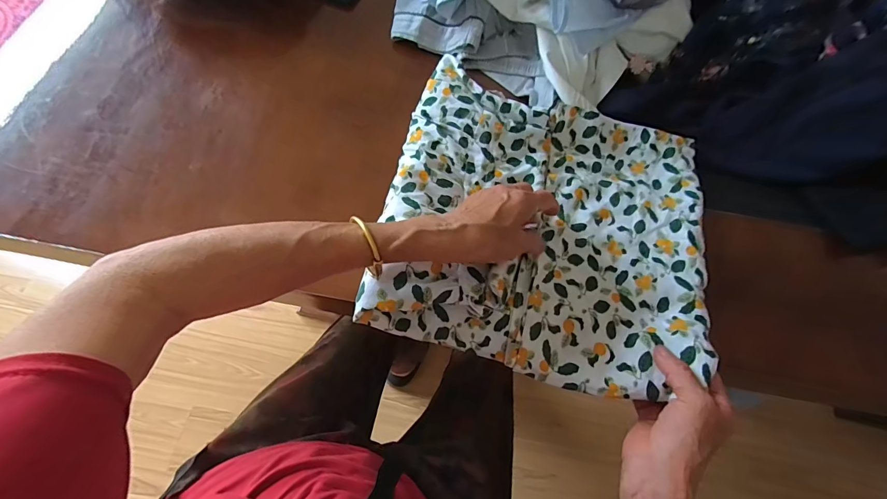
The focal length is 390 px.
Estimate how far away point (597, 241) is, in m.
0.389
